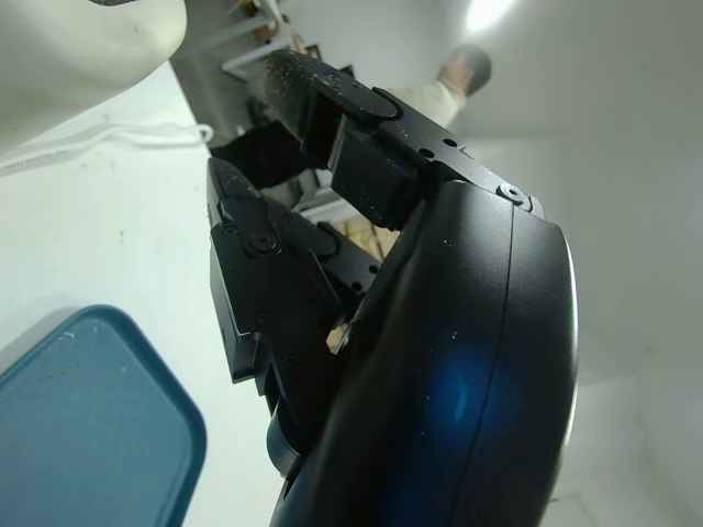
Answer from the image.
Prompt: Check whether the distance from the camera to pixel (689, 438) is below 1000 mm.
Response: nope

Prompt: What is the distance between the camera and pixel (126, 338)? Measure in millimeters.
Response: 246 mm

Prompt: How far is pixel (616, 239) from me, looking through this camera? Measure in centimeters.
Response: 219.7 cm

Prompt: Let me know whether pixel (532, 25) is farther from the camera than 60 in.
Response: yep

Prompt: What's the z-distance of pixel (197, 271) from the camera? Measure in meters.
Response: 0.377 m

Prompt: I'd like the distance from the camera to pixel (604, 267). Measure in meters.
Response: 2.310 m

